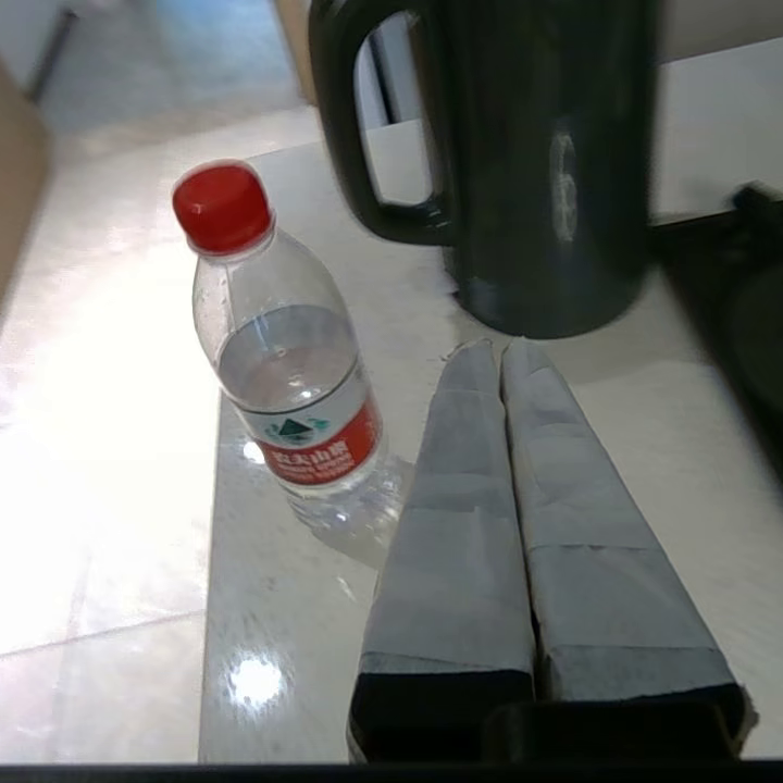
Query: Quick one: is the bottle under 50 mm wide?
A. Yes
B. No
Result: B
Query: How far is the bottle from where the picture was taken?
A. 286 mm
B. 141 mm
C. 201 mm
Result: A
Query: Checking: how far is the kettle handle from my camera right now?
A. 241 mm
B. 414 mm
C. 140 mm
Result: B
